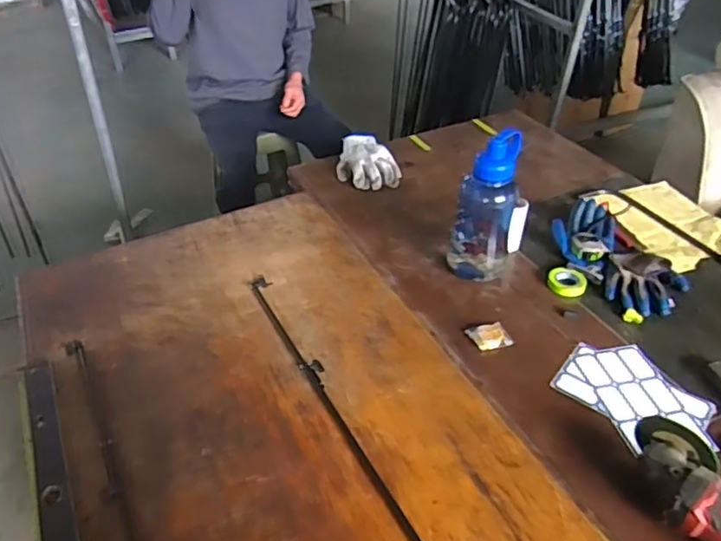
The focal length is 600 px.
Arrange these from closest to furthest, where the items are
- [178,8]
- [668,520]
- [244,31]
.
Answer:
[668,520], [178,8], [244,31]

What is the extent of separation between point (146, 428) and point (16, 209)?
147.5 centimetres

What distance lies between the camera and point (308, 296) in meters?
1.113

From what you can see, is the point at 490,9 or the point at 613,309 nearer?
the point at 613,309

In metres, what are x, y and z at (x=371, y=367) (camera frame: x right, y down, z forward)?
(0.017, 0.158, 0.977)

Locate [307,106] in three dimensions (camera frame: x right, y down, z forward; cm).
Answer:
(-18.7, -56.9, 208.7)

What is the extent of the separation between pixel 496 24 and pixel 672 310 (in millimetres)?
1429

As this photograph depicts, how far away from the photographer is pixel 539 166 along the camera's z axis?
1.657 metres

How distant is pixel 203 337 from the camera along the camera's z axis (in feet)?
3.408

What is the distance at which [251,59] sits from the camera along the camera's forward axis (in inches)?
82.08

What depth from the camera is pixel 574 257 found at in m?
1.173

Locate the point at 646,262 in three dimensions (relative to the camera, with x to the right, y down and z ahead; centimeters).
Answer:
(52.5, -1.4, 114.4)

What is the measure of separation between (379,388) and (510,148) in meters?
0.453

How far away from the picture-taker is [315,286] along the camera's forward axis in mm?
1133

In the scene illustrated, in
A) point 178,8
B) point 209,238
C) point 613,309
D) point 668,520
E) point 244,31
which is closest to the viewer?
point 668,520

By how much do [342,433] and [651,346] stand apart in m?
0.551

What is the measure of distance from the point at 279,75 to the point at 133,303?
132.8 cm

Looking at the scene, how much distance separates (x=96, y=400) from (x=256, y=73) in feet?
4.908

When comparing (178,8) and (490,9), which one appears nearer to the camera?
(178,8)

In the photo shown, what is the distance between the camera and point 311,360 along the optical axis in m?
0.986

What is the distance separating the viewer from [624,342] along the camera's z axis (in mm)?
1017

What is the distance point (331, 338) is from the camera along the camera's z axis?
3.354ft

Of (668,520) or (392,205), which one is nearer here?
(668,520)
